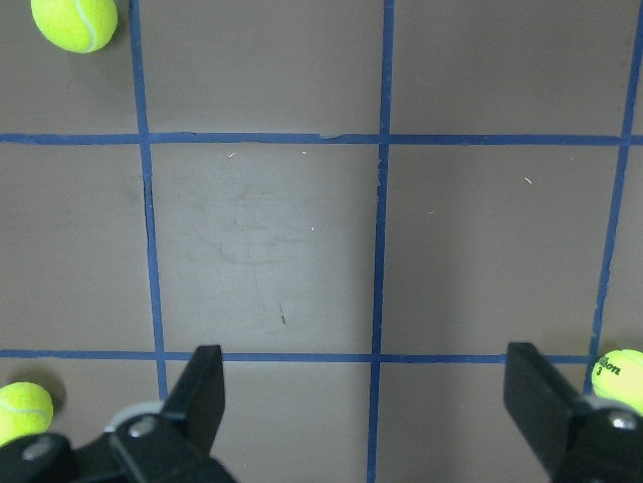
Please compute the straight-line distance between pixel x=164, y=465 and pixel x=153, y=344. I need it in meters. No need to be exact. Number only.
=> 0.46
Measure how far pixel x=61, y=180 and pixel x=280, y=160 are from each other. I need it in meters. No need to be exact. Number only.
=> 0.22
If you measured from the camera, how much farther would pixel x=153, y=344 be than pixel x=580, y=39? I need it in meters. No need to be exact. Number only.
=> 0.07
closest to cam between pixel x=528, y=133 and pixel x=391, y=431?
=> pixel x=528, y=133
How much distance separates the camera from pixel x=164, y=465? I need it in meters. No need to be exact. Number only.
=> 0.08
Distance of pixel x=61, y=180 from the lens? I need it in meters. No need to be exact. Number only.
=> 0.47
